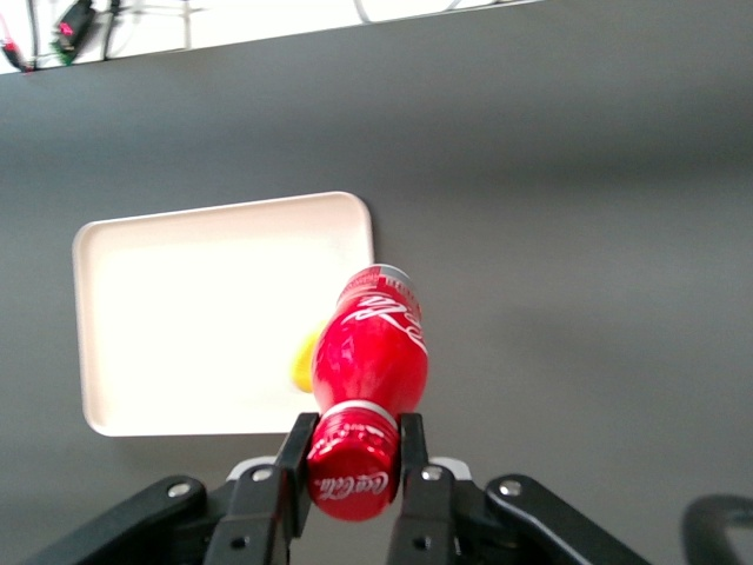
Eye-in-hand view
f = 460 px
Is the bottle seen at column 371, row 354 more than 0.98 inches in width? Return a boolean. True
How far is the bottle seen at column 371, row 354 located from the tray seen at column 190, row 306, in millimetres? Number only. 438
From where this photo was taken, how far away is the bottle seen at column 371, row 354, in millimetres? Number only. 161
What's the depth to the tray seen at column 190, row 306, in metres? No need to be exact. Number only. 0.54
